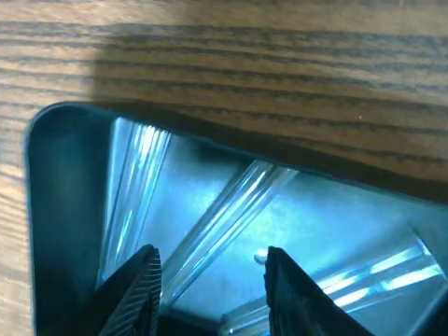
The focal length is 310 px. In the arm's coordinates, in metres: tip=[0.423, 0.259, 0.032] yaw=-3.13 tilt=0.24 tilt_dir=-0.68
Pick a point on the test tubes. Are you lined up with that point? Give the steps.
Test tubes: pixel (227, 210)
Where the gripper would land: (232, 202)
Offset right in the picture ≈ -0.002 m
Offset up in the picture ≈ -0.004 m
Picture right, in the arm's axes = (cos(yaw), sin(yaw)) = (cos(-3.13), sin(-3.13)) = (-1.000, -0.012)
Picture up, in the arm's axes = (-sin(yaw), cos(yaw)) = (0.012, -1.000)
Move = offset right × picture right + offset up × picture up = -0.002 × (-1.000, -0.012) + (-0.004) × (0.012, -1.000) = (0.002, 0.004) m
New position = tip + move = (0.423, 0.259) + (0.002, 0.004) = (0.425, 0.263) m
Distance to move = √(0.002² + 0.004²) = 0.004 m
Lined up (within 0.02 m)? 0.004 < 0.02, so yes
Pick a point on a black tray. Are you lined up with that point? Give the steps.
Black tray: pixel (54, 232)
Where the gripper would land: (232, 202)
Offset right in the picture ≈ -0.072 m
Offset up in the picture ≈ -0.007 m
Picture right, in the arm's axes = (cos(yaw), sin(yaw)) = (cos(-3.13), sin(-3.13)) = (-1.000, -0.012)
Picture up, in the arm's axes = (-sin(yaw), cos(yaw)) = (0.012, -1.000)
Move = offset right × picture right + offset up × picture up = -0.072 × (-1.000, -0.012) + (-0.007) × (0.012, -1.000) = (0.072, 0.008) m
New position = tip + move = (0.423, 0.259) + (0.072, 0.008) = (0.495, 0.267) m
Distance to move = √(0.072² + 0.008²) = 0.072 m
Lined up (within 0.02 m)? 0.072 ≥ 0.02, so no
